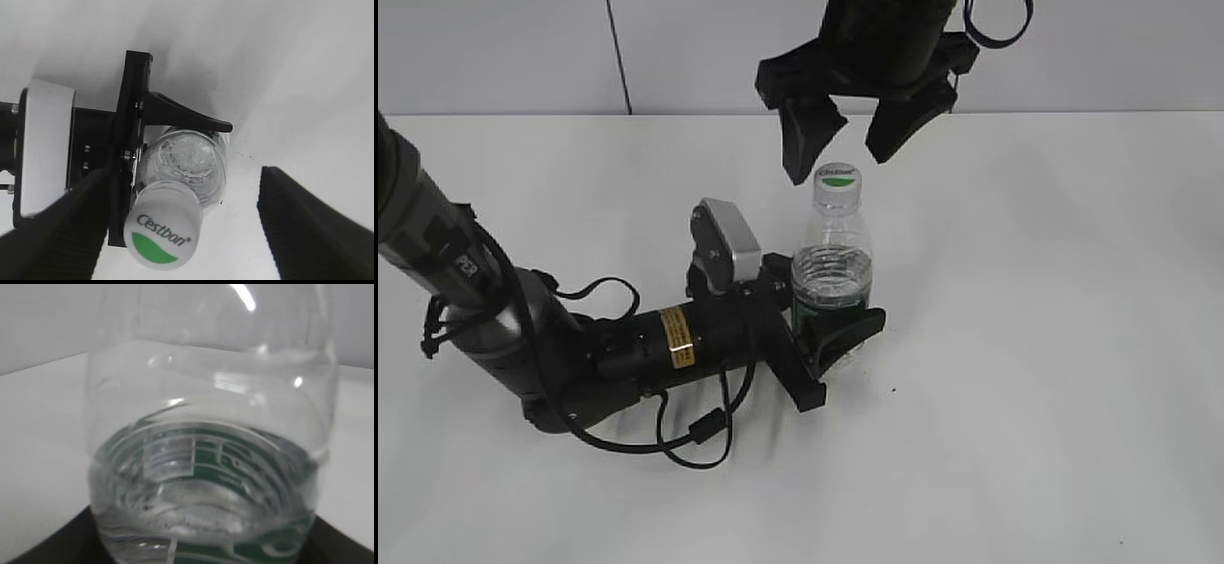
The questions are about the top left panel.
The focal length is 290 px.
> From this vantage point, how far off is the cap @ (163, 232)? Roughly is fine.
12 cm from the camera.
> How far left/right must the TCP travel to sit in line with the cap @ (163, 232)? Roughly is fine.
My estimate is 1 cm left.
> Gripper aimed at the bottle @ (187, 163), within 4 cm? Yes or no?
Yes.
> find the forward offset of the bottle @ (187, 163) from the fingertips along the approach axis
Roughly is fine.
6 cm ahead.
